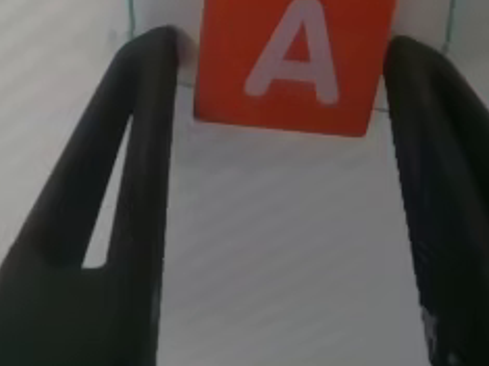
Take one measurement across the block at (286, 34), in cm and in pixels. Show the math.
Real span: about 2.9 cm
Endpoints: (203, 25), (385, 45)
Span in pixels = sqrt((385 - 203)^2 + (45 - 25)^2) = 183 px
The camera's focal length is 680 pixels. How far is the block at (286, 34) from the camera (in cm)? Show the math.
Depth = focal length * real span / span in pixels = 680 * 2.9 / 183 = 10.8 cm
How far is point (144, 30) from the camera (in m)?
0.122
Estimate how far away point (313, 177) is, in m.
0.135
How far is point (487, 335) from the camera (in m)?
0.072
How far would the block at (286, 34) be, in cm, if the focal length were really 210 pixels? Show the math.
Depth = focal length * real span / span in pixels = 210 * 2.9 / 183 = 3.3 cm
